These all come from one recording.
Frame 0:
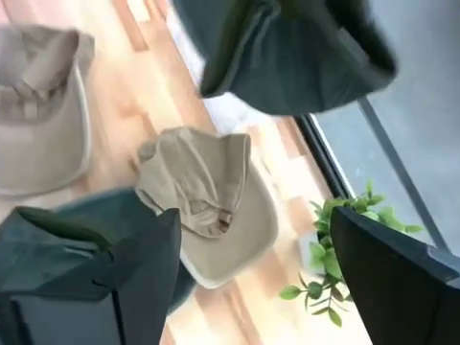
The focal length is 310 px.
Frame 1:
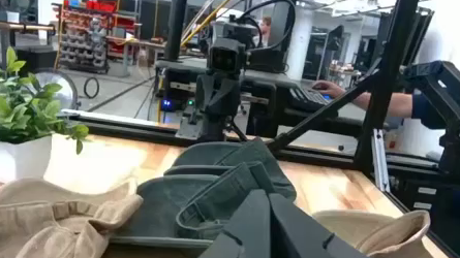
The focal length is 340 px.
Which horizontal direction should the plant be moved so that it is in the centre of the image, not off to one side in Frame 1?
right
